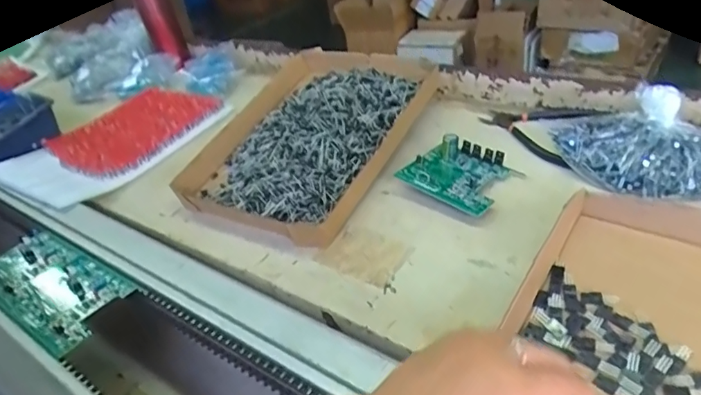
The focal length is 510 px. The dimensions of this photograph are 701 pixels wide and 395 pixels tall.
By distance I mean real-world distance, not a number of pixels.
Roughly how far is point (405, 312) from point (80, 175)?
0.549m

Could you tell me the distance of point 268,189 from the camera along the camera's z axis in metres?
0.587

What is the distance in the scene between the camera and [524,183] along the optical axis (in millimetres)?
545

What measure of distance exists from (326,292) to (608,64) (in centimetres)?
254.4

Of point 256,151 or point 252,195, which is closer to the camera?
point 252,195

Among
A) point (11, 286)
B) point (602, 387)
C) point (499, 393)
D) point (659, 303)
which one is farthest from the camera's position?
point (11, 286)

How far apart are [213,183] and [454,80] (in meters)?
0.367

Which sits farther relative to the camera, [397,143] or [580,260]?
[397,143]

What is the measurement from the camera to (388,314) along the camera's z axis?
450 mm

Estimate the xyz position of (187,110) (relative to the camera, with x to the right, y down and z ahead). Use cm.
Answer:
(-27.6, -14.7, 85.7)

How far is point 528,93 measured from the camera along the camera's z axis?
67.1 centimetres

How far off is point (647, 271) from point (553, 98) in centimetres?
29.9

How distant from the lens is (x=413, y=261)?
0.491 m

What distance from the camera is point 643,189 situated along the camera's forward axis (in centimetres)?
49.6

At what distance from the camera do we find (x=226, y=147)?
0.708m

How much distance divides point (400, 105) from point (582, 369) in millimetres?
388

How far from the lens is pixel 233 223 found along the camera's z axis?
583mm

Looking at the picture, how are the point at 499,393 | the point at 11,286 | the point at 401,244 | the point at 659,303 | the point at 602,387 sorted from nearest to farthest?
the point at 499,393 < the point at 602,387 < the point at 659,303 < the point at 401,244 < the point at 11,286

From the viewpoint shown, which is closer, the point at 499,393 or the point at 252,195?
the point at 499,393

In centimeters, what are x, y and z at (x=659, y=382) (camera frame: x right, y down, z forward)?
(21.3, 12.7, 34.8)

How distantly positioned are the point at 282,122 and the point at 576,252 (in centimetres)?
40.8

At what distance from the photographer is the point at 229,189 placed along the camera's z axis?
639 mm

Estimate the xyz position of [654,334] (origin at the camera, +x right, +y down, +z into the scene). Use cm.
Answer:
(22.4, 10.1, 37.4)
